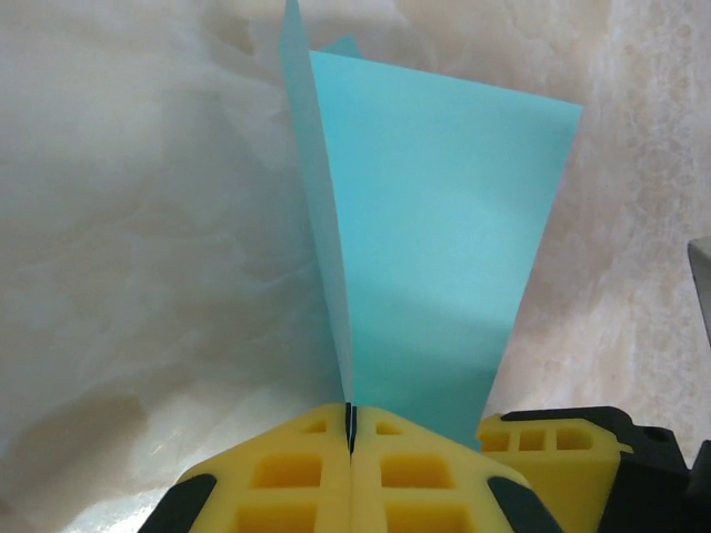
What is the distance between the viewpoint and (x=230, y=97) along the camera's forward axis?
11.2 cm

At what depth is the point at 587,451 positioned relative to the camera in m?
0.126

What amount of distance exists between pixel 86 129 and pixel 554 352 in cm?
22.9

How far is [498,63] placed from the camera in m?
0.192

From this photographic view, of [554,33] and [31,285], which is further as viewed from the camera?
[554,33]

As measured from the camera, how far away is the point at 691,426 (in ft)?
1.388

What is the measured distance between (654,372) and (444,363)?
0.319 m

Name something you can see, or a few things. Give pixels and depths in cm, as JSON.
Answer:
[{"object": "paper plane", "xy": [444, 244], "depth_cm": 11.0}]

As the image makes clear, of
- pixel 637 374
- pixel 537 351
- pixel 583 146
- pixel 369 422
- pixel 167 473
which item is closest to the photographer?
pixel 369 422

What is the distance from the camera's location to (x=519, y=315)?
0.682 feet

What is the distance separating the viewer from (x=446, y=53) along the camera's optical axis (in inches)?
6.62

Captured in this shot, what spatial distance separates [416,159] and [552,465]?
9.6 cm

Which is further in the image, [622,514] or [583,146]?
[583,146]

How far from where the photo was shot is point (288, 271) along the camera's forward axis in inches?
4.91

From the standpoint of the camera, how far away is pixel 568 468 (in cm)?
12.5

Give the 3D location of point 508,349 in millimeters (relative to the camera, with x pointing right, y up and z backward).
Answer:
(74, -36, -201)

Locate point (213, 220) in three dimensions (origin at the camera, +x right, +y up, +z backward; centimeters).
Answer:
(-3.4, 1.3, -11.0)

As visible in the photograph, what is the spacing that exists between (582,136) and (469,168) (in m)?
0.187
